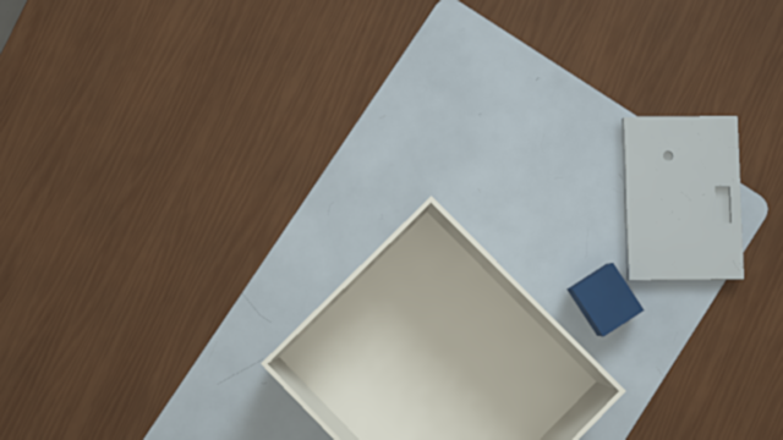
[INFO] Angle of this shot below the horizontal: 85 degrees
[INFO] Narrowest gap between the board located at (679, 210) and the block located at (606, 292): 0.3 inches
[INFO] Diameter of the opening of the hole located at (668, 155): 0.3 inches
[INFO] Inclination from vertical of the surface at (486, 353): 90 degrees
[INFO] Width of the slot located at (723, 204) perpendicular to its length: 0.5 inches
